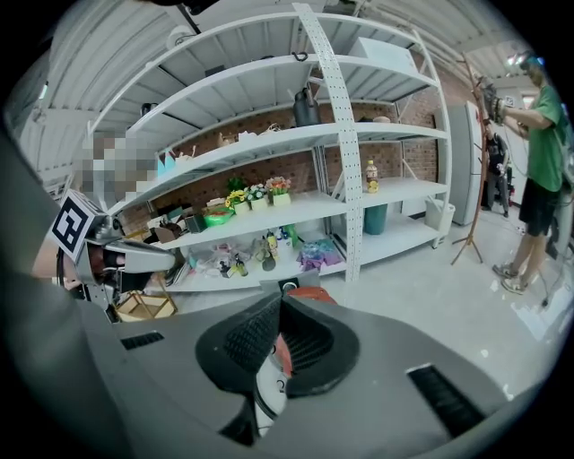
(1) What's the range from the camera to the spot at column 287, row 128? (in inches) Return JSON.
Solution: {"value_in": 41.9}
(2) What's the range from the camera to the spot at column 389, row 171? (in inches) Return JSON.
Solution: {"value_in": 47.6}
(3) What's the range from the camera to the vacuum at column 311, row 292? (in inches) Return JSON.
Solution: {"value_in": 17.5}
(4) What's the range from the camera to the spot at column 367, row 183? (in inches) Return JSON.
Solution: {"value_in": 30.3}
